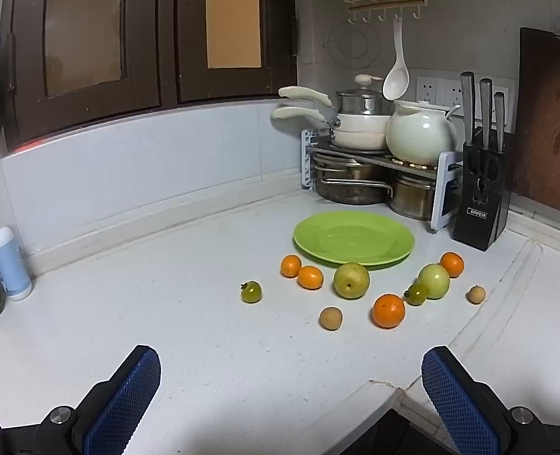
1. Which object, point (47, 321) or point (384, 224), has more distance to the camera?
point (384, 224)
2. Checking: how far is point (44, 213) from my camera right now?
0.501 m
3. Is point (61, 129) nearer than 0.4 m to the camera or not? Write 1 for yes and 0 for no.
0
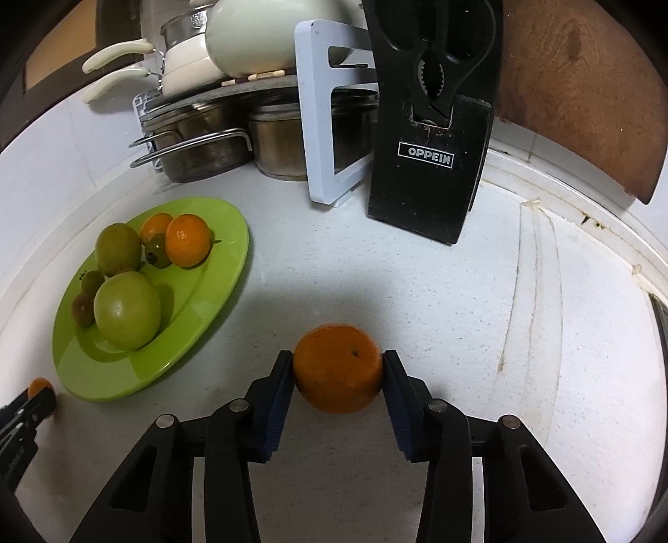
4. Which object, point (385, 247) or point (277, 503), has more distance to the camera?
point (385, 247)
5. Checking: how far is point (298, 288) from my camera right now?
0.170 m
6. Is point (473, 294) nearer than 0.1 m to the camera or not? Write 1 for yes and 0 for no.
0
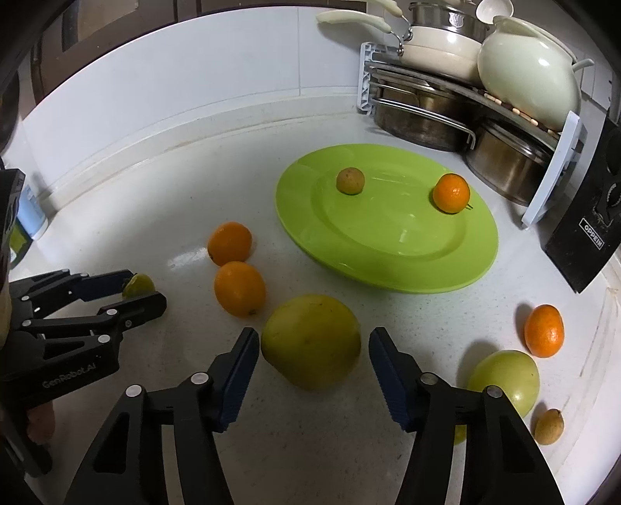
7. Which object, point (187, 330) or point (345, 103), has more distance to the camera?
point (345, 103)
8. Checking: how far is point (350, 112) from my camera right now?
0.430 m
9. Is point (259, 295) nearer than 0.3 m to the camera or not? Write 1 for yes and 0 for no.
1
